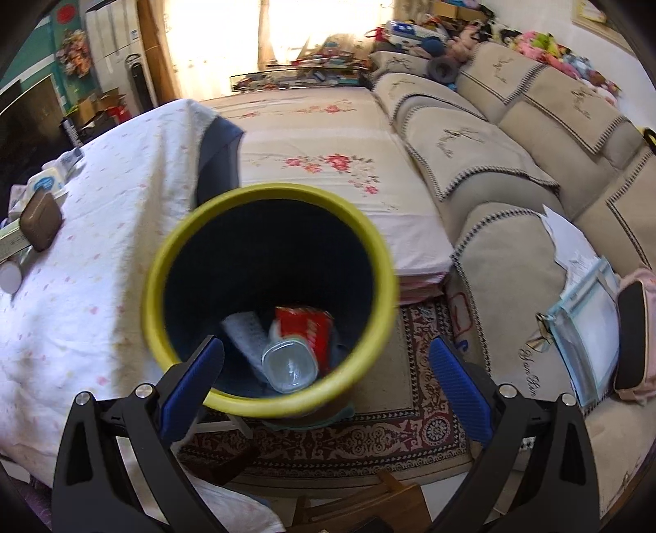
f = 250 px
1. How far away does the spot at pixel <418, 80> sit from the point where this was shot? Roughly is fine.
120 cm.
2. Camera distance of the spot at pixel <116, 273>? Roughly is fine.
16 cm.
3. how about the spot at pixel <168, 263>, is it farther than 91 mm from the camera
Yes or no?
Yes.
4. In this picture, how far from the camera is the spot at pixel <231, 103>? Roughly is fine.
170 cm.
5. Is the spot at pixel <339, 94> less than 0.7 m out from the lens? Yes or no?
No.
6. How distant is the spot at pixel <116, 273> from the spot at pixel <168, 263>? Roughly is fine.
7 cm.
